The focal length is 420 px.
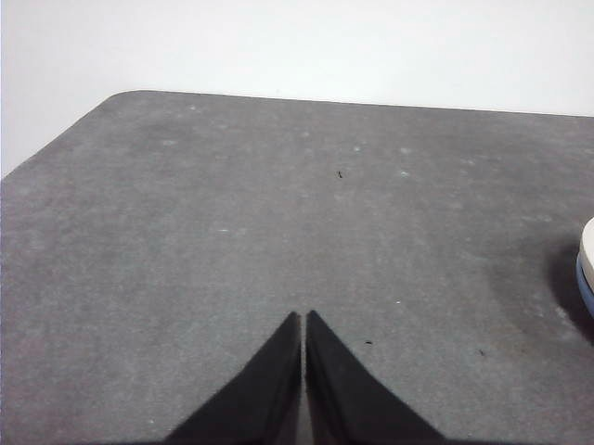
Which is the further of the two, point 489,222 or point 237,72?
point 237,72

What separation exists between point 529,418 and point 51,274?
1.056 ft

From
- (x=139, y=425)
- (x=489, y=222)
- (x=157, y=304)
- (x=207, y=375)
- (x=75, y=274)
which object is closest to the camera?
(x=139, y=425)

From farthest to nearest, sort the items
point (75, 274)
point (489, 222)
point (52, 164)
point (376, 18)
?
point (376, 18) > point (52, 164) > point (489, 222) > point (75, 274)

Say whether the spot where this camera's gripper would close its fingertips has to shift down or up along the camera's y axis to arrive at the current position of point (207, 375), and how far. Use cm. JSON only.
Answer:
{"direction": "down", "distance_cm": 5.8}

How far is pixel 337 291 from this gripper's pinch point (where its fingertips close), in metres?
0.189

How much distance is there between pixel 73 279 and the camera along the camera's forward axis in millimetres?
302

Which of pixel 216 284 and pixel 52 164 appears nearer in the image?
pixel 216 284

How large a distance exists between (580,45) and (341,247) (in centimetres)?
58.3

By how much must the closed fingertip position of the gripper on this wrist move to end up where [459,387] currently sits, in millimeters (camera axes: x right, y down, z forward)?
(90, 66, 124)

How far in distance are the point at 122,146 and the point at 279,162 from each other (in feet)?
0.613

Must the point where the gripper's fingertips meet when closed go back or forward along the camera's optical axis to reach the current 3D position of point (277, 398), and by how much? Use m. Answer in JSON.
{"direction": "back", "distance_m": 0.043}

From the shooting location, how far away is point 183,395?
231 millimetres

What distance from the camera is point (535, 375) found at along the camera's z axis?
10.14 inches

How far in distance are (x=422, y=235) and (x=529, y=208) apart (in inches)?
5.50

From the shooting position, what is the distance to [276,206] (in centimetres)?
40.6

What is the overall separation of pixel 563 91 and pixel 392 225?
51.3 cm

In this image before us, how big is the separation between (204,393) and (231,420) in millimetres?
177

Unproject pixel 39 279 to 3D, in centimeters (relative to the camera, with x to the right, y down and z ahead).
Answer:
(-18.7, 4.0, 30.0)

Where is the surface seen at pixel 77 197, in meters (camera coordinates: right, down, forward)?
(-0.212, -0.024, 0.396)

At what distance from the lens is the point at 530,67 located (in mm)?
674

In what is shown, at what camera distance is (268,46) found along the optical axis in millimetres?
649

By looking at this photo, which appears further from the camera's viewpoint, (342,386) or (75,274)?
(75,274)

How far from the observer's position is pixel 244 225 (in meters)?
0.374

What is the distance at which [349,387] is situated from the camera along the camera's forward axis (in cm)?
8.1

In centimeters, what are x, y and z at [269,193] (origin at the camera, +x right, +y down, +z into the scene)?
(-3.5, -3.0, 42.7)

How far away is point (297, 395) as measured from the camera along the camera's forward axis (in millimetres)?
109
